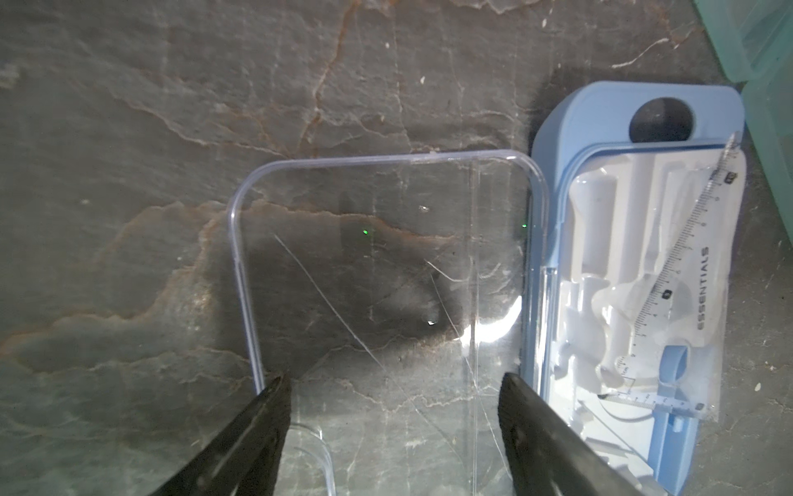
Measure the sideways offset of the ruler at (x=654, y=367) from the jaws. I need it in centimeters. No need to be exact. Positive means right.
+12

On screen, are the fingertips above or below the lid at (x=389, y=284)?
Below

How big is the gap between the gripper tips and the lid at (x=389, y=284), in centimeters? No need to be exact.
4

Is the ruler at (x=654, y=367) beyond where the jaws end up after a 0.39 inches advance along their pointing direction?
Yes

